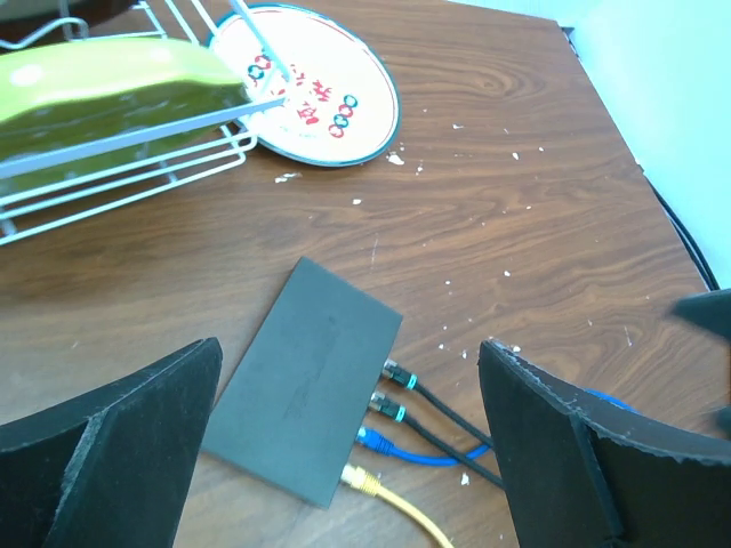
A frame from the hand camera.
Give me the depth of the point at <703, 397>.
A: 32.1 centimeters
B: 54.4 centimeters
C: 18.9 centimeters
D: 11.2 centimeters
B
Of the point at <123, 496> and the point at <322, 387>, which has the smaller depth?
A: the point at <322, 387>
B: the point at <123, 496>
B
Quick one: depth of the point at <255, 506>?
A: 7.4 centimeters
B: 60.4 centimeters
C: 14.9 centimeters
D: 30.0 centimeters
D
Tell me the distance from the camera to the point at <162, 121>.
A: 46.8 centimeters
B: 25.0 centimeters
C: 13.3 centimeters
B
At what distance from the camera does the point at <199, 256> appear?
A: 72.5 centimeters
B: 34.9 centimeters
B
the depth at the point at <71, 451>?
A: 7.4 centimeters
B: 76.1 centimeters
C: 16.1 centimeters
D: 35.0 centimeters
A
How far do you reckon the point at <162, 121> is from the point at <255, 506>?
A: 17.2 centimeters
B: 25.2 centimeters
B
